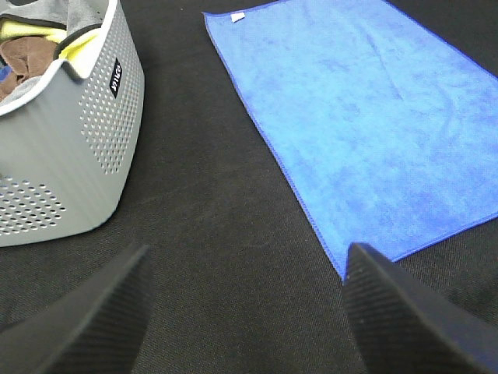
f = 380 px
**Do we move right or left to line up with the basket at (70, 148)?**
Left.

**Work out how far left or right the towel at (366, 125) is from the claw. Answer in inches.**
Right 6.5 in.

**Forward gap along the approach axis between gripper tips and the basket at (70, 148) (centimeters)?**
25.4 cm.

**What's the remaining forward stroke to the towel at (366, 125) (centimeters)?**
39.8 cm.

